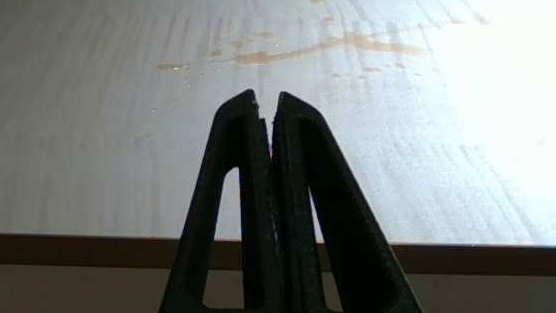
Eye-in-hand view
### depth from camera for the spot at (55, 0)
Roughly 400 mm.

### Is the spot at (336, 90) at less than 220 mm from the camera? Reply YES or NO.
NO

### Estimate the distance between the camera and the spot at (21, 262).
267 mm or so.

